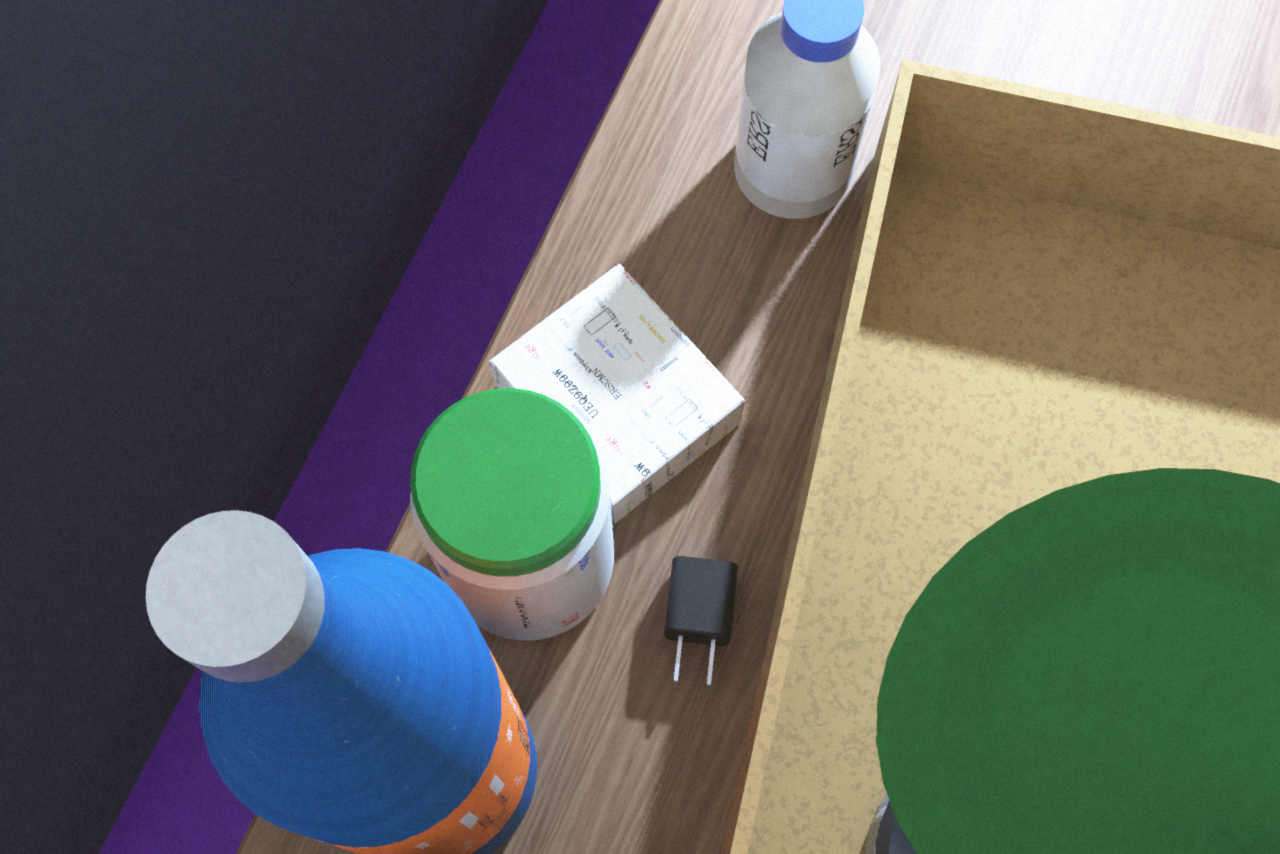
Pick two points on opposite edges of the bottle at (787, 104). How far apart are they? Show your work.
Physical span: about 5.0 cm
Edge pixels: (741, 99), (868, 114)
Span in the image = sqrt((868 - 741)^2 + (114 - 99)^2) = 128 px
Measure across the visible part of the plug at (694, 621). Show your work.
Physical span: about 2.5 cm
Edge pixels: (666, 618), (731, 625)
Span in the image = sqrt((731 - 666)^2 + (625 - 618)^2) = 65 px
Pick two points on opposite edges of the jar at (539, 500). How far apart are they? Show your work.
Physical span: about 6.7 cm
Edge pixels: (432, 559), (605, 465)
Span in the image = sqrt((605 - 432)^2 + (559 - 465)^2) = 197 px
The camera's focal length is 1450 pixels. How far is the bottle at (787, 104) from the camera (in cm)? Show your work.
Depth = focal length * physical span / span in the image = 1450 * 5.0 / 128 = 56.6 cm
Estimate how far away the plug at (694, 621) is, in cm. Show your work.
Depth = focal length * physical span / span in the image = 1450 * 2.5 / 65 = 55.8 cm
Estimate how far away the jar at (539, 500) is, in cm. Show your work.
Depth = focal length * physical span / span in the image = 1450 * 6.7 / 197 = 49.3 cm
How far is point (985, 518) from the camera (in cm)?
58.6
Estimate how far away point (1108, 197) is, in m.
0.621
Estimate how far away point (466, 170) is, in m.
1.507
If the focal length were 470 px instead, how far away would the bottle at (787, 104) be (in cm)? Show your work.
Depth = focal length * physical span / span in the image = 470 * 5.0 / 128 = 18.4 cm
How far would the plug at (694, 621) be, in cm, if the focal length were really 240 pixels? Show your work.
Depth = focal length * physical span / span in the image = 240 * 2.5 / 65 = 9.2 cm
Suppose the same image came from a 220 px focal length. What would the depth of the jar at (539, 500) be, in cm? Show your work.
Depth = focal length * physical span / span in the image = 220 * 6.7 / 197 = 7.5 cm
